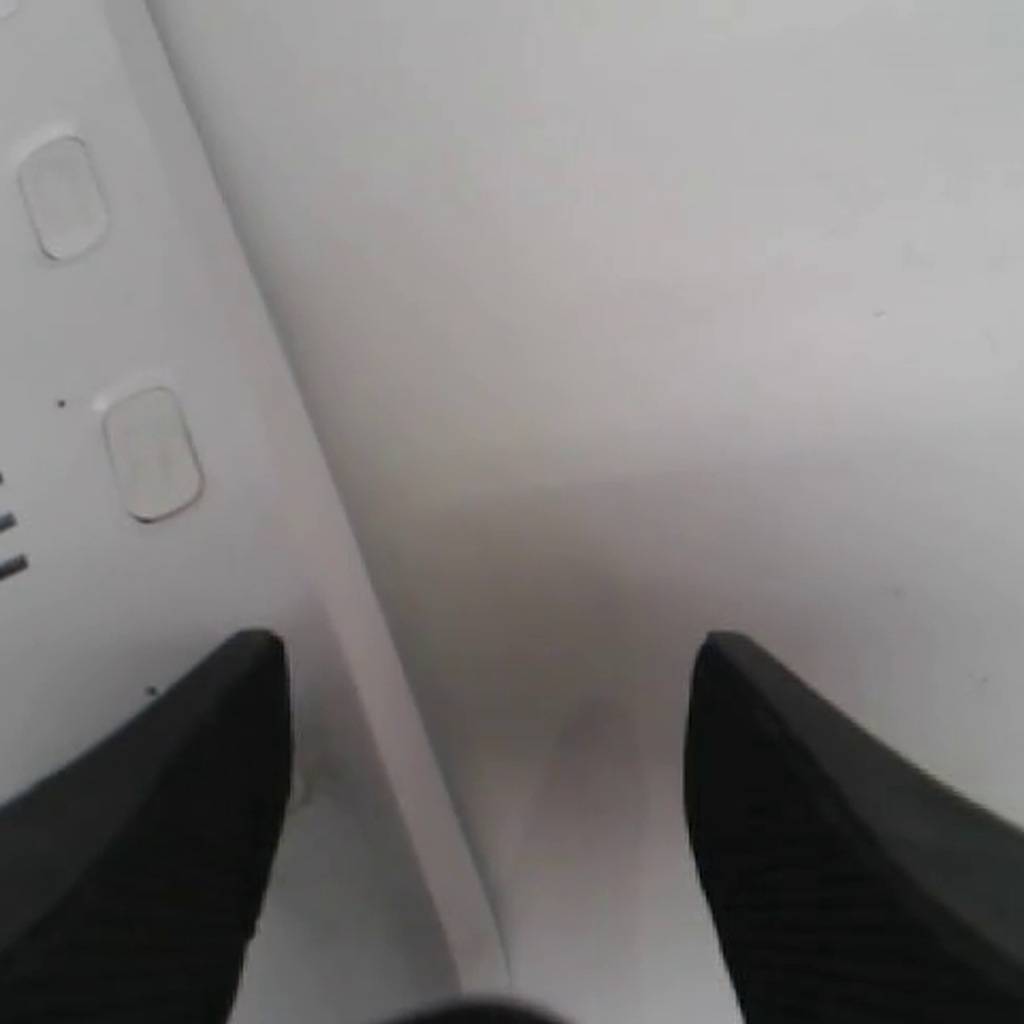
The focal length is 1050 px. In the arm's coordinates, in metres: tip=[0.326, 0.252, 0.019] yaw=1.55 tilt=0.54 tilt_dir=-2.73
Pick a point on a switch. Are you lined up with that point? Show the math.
Switch: pixel (150, 453)
Going straight down, the gripper lands at: (534, 730)
Offset right in the picture ≈ -0.049 m
Offset up in the picture ≈ 0.037 m
Picture right, in the arm's axes = (cos(yaw), sin(yaw)) = (cos(1.55), sin(1.55)) = (0.021, 1.000)
Picture up, in the arm's axes = (-sin(yaw), cos(yaw)) = (-1.000, 0.021)
Move = offset right × picture right + offset up × picture up = -0.049 × (0.021, 1.000) + 0.037 × (-1.000, 0.021) = (-0.038, -0.048) m
Goal = tip + move = (0.326, 0.252) + (-0.038, -0.048) = (0.288, 0.204) m
Length of the move = √((-0.038)² + (-0.048)²) = 0.061 m
Lined up (within 0.02 m)? 0.061 ≥ 0.02, so no
